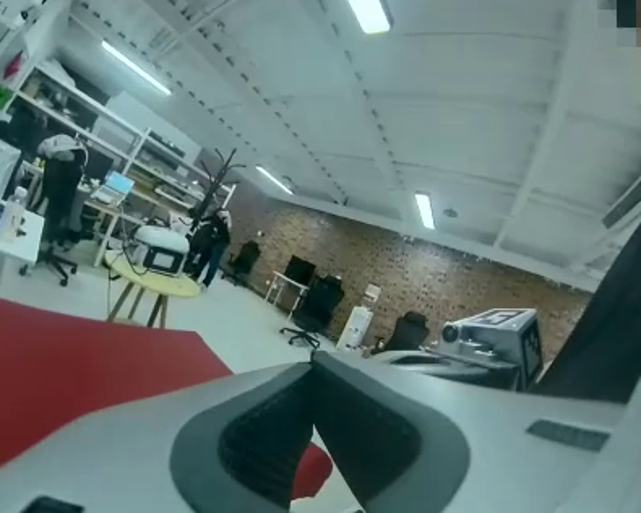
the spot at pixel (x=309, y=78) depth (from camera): 2.28m
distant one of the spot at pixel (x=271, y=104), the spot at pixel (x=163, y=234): The spot at pixel (x=271, y=104)
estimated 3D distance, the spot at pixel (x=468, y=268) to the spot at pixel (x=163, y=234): 4.82m
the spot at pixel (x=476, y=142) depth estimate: 2.19m
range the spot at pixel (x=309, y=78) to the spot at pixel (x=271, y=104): 0.93m
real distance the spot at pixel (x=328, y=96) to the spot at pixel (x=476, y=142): 1.69m
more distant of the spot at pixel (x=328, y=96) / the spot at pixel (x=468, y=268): The spot at pixel (x=468, y=268)
